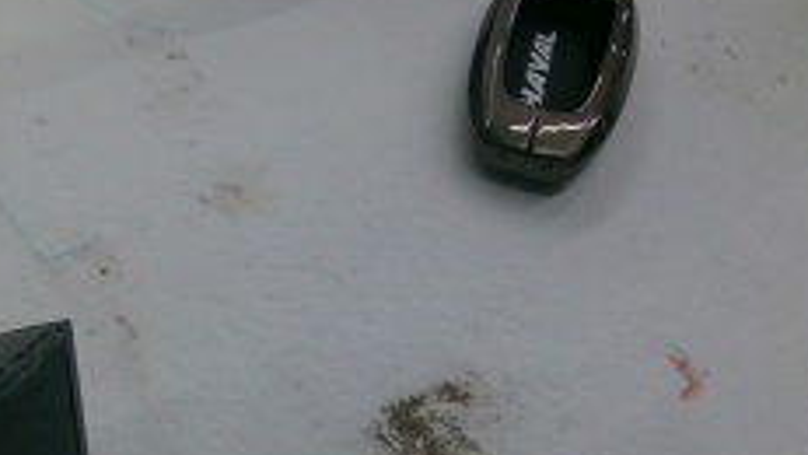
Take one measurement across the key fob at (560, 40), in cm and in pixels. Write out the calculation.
True span ≈ 4.0 cm
Edge pixels: (483, 21), (632, 58)
Span in pixels = √((632 - 483)² + (58 - 21)²) = 154 px
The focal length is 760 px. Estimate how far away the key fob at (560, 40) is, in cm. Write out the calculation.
Distance = focal length × true span / span in pixels = 760 × 4.0 / 154 = 19.7 cm
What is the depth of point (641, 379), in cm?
15.8
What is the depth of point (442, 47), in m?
0.221
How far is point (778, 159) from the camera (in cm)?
20.3
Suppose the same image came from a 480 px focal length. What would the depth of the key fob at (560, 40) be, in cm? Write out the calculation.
Distance = focal length × true span / span in pixels = 480 × 4.0 / 154 = 12.5 cm
